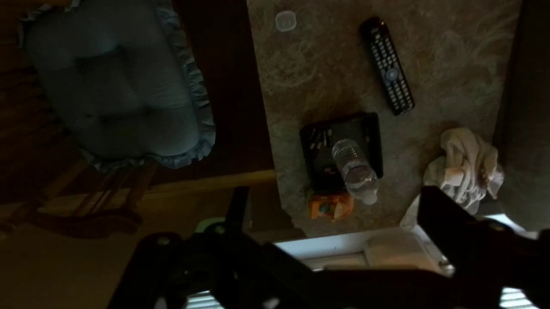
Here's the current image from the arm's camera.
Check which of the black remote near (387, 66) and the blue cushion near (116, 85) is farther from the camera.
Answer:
blue cushion
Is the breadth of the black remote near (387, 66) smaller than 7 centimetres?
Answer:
yes
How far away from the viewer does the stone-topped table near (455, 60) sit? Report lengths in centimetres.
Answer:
66.2
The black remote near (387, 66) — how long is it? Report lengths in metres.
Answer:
0.211
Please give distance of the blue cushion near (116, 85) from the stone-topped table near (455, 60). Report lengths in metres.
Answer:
0.782
